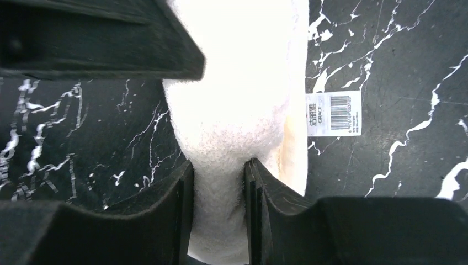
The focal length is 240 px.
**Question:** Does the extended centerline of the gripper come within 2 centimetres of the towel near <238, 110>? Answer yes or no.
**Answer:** no

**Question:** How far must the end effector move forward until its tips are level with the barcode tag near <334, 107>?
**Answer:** 3.4 centimetres

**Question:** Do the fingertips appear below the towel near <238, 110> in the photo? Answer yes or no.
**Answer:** yes

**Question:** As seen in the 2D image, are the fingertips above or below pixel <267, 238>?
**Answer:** above

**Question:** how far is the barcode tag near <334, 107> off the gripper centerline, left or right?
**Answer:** 7.6 centimetres to the right

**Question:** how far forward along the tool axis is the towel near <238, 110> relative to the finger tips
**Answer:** 0.7 centimetres

